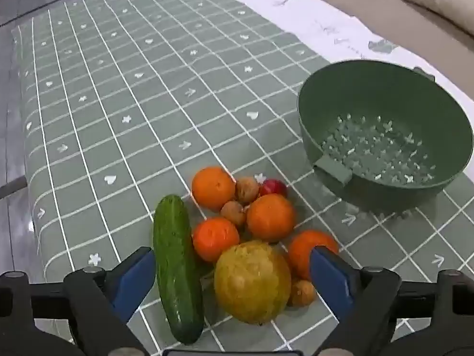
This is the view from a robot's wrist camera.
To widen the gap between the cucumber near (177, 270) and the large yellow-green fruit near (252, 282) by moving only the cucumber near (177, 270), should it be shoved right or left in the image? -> left
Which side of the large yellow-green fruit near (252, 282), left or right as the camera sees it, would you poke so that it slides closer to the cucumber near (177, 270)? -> right
